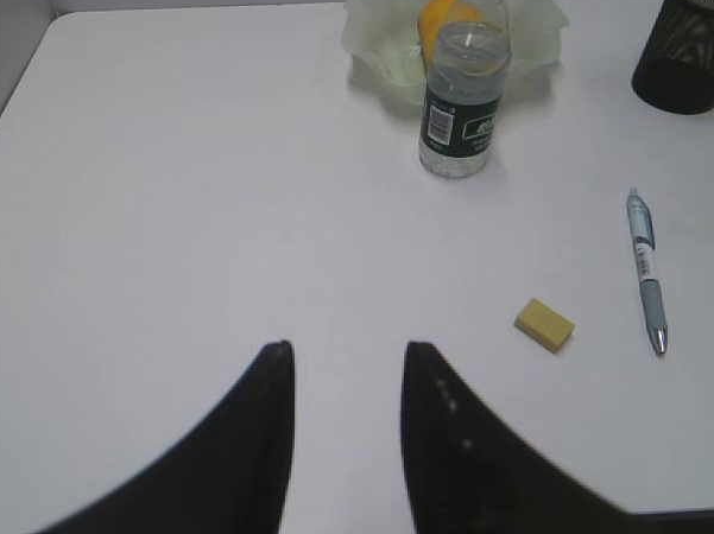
<question>For a grab at the centre of this view, which way should the robot correct to get the eraser, right or left? Format: JSON</question>
<answer>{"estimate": "right"}</answer>
<question>On which side should I place a label so it stays clear of the eraser, left or right? Format: JSON</question>
<answer>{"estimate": "left"}</answer>
